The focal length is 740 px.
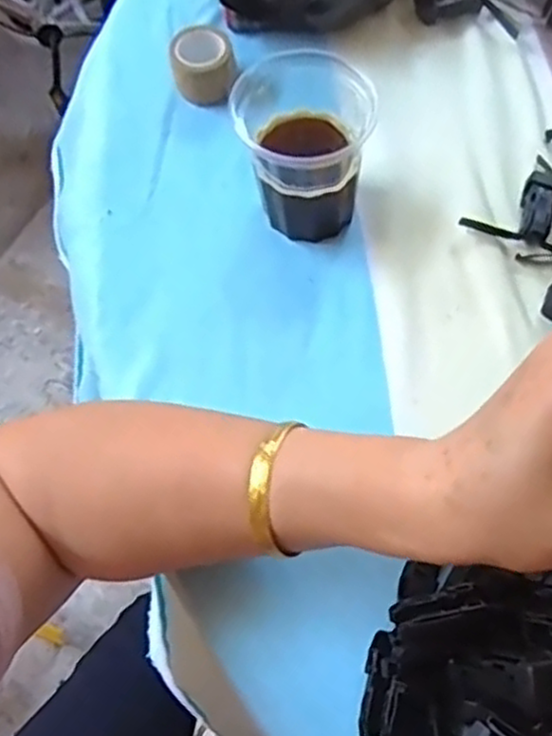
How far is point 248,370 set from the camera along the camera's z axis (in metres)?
0.39

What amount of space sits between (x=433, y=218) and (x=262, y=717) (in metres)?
0.29

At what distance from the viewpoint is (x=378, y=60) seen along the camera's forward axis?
1.645 feet

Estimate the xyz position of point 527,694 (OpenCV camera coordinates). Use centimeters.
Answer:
(9.1, 11.8, 24.5)

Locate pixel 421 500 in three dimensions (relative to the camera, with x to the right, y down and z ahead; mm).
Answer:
(46, 42, 227)

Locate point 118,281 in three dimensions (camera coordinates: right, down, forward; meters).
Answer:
(-0.084, -0.045, 0.423)

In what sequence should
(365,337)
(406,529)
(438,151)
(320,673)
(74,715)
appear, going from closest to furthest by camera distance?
1. (406,529)
2. (320,673)
3. (365,337)
4. (438,151)
5. (74,715)

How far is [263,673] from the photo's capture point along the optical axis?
1.084 feet

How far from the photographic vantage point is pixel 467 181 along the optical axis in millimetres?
449

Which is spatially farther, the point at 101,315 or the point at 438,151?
the point at 438,151

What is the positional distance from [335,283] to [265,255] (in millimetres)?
44

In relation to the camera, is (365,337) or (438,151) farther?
(438,151)

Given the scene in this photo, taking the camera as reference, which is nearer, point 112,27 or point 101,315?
point 101,315

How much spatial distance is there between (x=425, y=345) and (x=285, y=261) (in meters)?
0.09

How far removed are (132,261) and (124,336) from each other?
0.153ft

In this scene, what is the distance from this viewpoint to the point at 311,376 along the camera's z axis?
38.3 centimetres

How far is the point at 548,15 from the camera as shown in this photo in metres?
0.51

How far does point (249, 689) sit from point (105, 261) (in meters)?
0.24

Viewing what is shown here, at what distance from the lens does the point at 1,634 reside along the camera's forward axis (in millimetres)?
267

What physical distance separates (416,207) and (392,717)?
285 millimetres

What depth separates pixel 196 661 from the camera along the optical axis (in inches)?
15.88

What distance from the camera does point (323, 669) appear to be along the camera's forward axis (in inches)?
12.87

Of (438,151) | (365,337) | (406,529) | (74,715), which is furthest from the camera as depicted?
(74,715)
